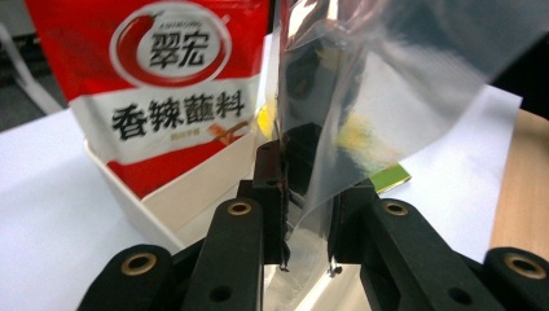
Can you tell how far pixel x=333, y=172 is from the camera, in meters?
Around 0.08 m
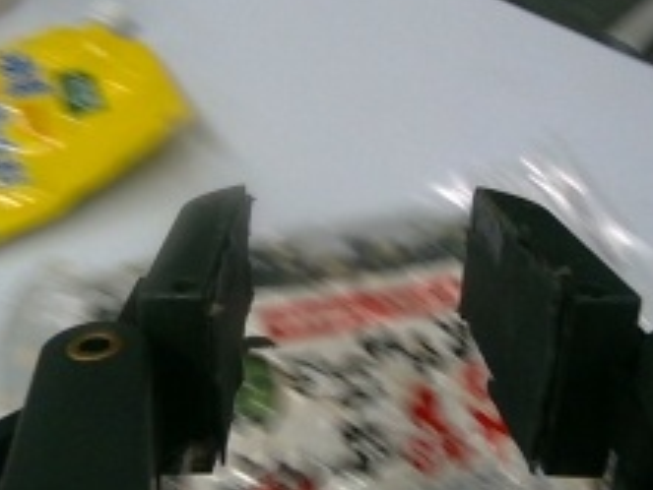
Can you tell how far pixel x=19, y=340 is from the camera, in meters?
Around 0.25 m
